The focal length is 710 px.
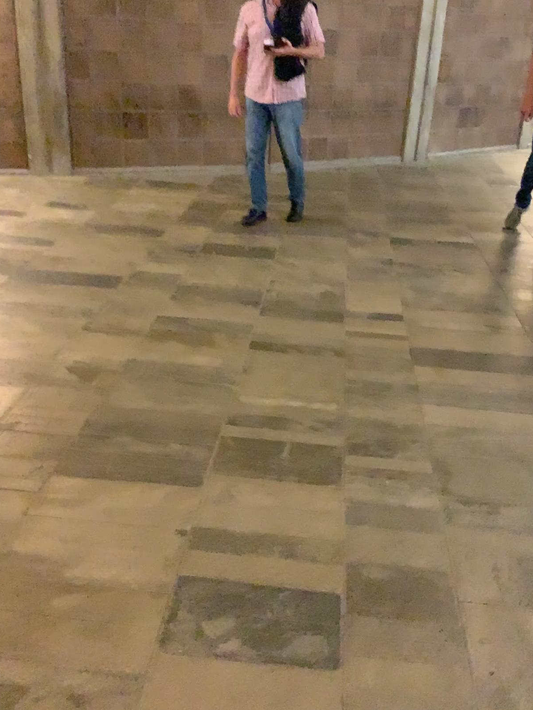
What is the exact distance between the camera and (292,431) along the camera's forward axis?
2.64 metres

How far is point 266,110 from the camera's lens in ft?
16.1

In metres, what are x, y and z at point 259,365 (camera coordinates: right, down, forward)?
(-0.03, 0.04, 3.13)

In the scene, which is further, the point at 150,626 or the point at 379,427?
the point at 379,427

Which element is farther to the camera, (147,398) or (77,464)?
(147,398)

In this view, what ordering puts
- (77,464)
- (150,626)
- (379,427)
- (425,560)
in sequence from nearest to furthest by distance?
(150,626)
(425,560)
(77,464)
(379,427)

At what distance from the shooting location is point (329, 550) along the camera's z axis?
2066mm

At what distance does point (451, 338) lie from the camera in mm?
3468

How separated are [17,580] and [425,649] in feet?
3.51

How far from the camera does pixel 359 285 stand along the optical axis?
4.09 metres

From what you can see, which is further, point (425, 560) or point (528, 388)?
point (528, 388)

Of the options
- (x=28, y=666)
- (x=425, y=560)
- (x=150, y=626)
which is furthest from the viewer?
(x=425, y=560)

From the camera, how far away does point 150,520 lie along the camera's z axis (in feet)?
7.06

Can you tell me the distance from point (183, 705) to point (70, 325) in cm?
219

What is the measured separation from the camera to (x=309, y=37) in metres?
4.67

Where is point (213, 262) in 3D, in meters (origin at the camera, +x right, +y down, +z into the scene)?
(-0.33, -0.57, 4.35)

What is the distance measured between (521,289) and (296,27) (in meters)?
2.27

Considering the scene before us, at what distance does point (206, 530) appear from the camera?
6.97 ft

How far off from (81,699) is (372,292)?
9.31 feet

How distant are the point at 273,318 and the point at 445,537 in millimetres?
1723

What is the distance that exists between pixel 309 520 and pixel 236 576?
0.33 meters

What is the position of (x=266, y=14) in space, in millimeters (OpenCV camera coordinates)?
(0, -2284, 4647)

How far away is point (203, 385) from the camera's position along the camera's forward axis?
2941 millimetres
